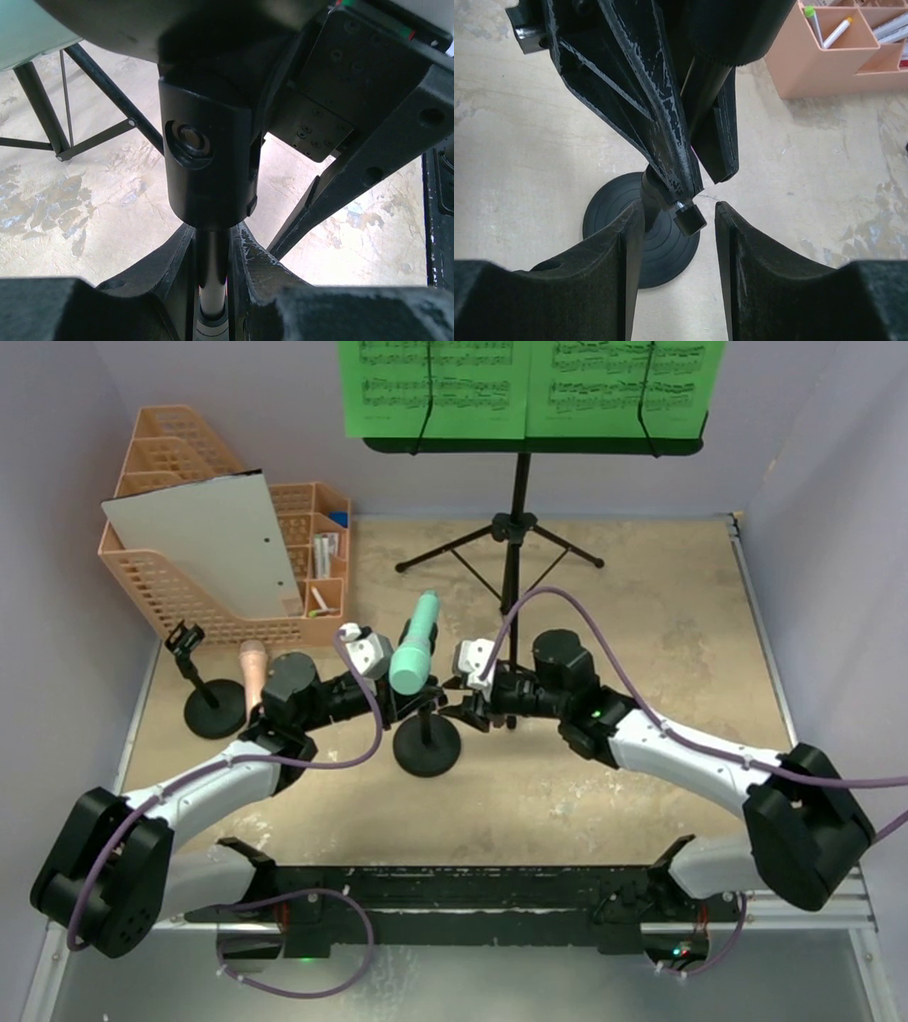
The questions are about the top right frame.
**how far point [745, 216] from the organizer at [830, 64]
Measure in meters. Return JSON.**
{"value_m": 0.199}

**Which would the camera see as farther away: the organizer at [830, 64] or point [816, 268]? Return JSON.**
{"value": "organizer at [830, 64]"}

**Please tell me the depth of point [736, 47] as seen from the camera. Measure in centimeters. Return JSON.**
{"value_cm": 7.6}

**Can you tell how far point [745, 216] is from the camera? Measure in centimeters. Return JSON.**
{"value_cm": 33.0}

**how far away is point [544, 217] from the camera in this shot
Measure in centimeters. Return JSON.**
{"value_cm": 29.1}

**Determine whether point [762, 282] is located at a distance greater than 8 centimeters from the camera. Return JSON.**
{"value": false}

